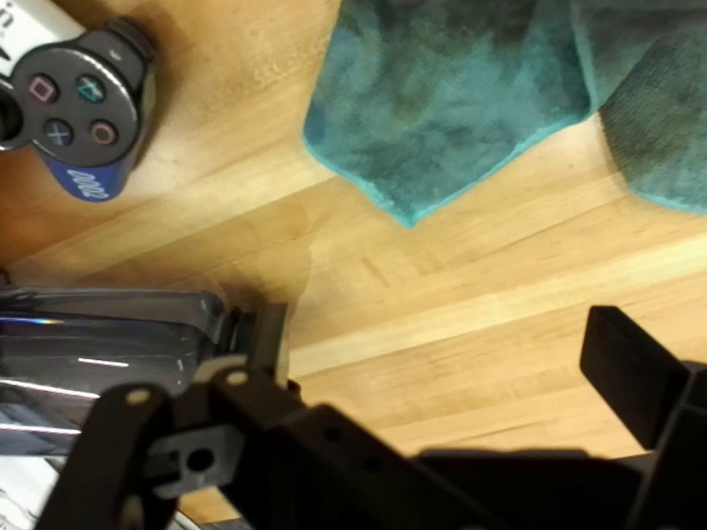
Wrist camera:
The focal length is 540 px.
Which is closer to where the photo was taken from, the surface at (646, 163) or the surface at (599, 414)? Answer in a sentence. Of the surface at (599, 414) and the surface at (646, 163), the one nearer the lens is the surface at (646, 163).
Check whether the surface at (392, 57) lies at a greater depth than the surface at (8, 281). Nope
Tell me the distance from the viewpoint to the surface at (537, 157). Answer in a sentence. The surface at (537, 157) lies at roughly 25.1 centimetres from the camera.
Depth of the surface at (84, 475) from the viewer? Answer in a sentence. The range from the camera to the surface at (84, 475) is 8.4 centimetres.
Compute the depth of the surface at (472, 94) in camera coordinates. Answer in a sentence. From the viewpoint of this photo, the surface at (472, 94) is 21.5 centimetres away.
